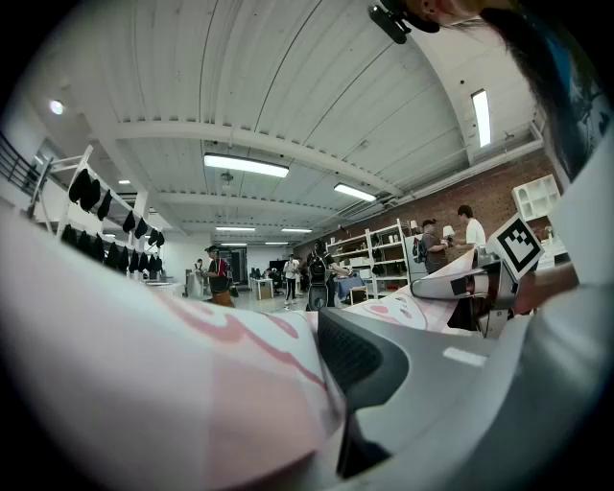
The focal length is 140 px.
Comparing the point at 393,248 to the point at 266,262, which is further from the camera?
the point at 266,262

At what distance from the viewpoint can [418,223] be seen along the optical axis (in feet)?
10.31

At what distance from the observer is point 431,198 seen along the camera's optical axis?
2841 mm

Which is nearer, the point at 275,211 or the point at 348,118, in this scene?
the point at 348,118

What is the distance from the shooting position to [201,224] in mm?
4034

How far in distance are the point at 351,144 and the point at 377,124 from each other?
0.50 meters

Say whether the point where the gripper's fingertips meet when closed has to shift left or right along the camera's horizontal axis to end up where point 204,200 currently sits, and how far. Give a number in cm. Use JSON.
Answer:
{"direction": "left", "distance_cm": 232.2}

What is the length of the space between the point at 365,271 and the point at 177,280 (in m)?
5.85

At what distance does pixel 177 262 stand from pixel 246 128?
4651 mm

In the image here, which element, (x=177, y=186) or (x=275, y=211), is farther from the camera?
(x=275, y=211)

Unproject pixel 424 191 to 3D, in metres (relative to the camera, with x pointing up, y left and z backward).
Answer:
(1.153, -2.654, -2.698)

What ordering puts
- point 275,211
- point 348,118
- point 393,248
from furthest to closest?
point 275,211 > point 393,248 > point 348,118

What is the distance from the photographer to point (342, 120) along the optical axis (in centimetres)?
150.7

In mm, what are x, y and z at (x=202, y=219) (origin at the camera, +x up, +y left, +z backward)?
(697, 3275, -3890)

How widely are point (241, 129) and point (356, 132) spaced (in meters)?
1.55

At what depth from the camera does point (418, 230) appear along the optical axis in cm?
281.2

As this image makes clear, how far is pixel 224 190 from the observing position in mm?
2787

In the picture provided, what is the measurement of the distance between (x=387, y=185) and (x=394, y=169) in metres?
0.48

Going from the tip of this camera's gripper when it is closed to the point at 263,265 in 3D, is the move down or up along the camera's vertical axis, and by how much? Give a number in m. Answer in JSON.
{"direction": "down", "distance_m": 0.813}

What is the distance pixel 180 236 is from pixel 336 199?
5.13 metres

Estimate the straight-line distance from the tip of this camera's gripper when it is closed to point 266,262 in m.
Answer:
5.41

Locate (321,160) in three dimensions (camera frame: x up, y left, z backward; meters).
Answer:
(1.253, -0.206, -2.063)

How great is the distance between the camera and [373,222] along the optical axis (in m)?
4.33

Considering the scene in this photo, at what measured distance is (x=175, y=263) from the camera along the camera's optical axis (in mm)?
3695

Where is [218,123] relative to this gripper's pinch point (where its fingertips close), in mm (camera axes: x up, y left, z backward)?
(1486, 1097, -1175)

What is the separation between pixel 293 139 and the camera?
1780 mm

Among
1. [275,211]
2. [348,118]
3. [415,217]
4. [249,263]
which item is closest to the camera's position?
[348,118]
